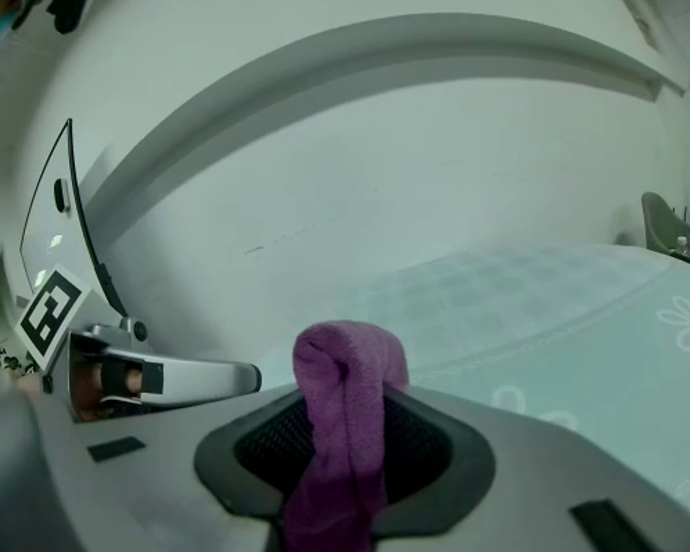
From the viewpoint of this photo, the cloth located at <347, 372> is 8.2 centimetres away.
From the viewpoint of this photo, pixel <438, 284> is 48.6 centimetres away.
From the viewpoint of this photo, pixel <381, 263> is 66.9 centimetres away.
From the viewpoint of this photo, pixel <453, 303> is 38.8 centimetres away.
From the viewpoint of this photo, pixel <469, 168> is 56.2 centimetres away.
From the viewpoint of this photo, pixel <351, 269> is 67.8 centimetres away.
